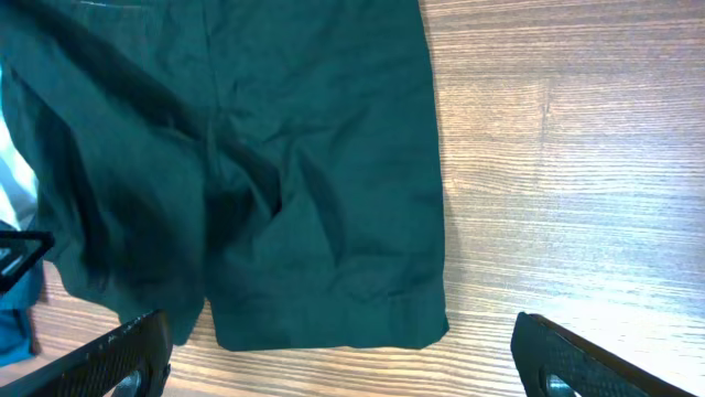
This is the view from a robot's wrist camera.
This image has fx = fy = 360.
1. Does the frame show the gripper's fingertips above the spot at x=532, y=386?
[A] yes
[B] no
A
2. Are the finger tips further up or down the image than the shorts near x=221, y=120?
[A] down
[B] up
A
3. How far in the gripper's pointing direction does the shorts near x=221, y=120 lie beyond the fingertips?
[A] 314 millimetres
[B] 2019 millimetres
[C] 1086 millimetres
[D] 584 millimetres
A
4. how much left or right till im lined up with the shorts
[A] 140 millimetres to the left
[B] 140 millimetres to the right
A
